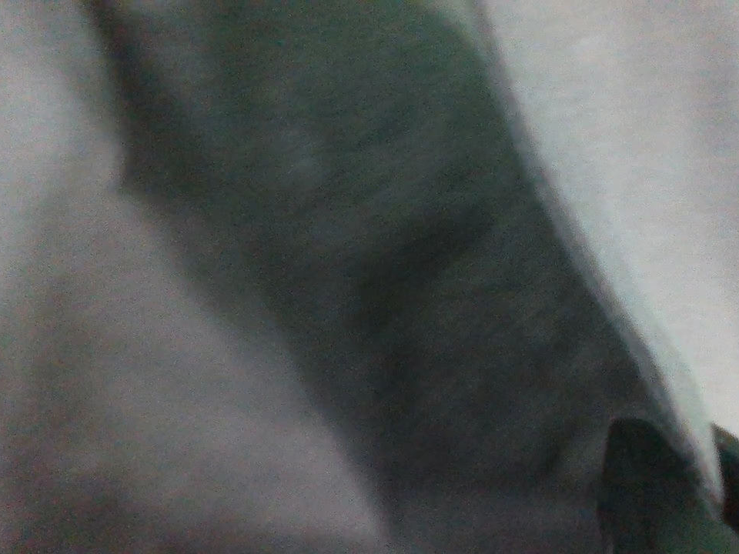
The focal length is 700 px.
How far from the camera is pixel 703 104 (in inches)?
9.15

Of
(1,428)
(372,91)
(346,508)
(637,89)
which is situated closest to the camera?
(1,428)

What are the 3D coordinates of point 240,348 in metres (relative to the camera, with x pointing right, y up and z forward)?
(-0.030, -0.017, 0.162)

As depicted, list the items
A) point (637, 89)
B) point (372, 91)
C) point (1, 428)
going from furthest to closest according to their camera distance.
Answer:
point (637, 89) > point (372, 91) > point (1, 428)

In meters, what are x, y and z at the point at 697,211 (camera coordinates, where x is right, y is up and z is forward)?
(0.108, 0.021, 0.225)

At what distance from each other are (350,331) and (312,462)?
1.28 inches

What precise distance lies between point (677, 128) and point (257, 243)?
0.148 metres

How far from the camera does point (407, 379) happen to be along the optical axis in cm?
17.2

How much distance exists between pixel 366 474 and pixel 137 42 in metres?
0.113

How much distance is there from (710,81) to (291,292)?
0.166 m

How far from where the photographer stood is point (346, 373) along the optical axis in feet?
0.555

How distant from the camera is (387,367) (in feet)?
0.563

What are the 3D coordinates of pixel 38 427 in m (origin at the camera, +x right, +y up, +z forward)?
(-0.066, -0.030, 0.144)

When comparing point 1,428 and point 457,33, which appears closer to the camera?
point 1,428

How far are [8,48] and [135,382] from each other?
0.074 meters

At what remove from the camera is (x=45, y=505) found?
141 millimetres

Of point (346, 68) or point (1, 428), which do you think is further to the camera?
point (346, 68)

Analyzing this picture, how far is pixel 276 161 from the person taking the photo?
0.175 m

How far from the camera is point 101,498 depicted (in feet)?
0.475

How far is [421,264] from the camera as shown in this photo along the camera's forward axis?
18.0cm

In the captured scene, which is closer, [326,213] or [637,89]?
[326,213]

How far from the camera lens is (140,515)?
146mm
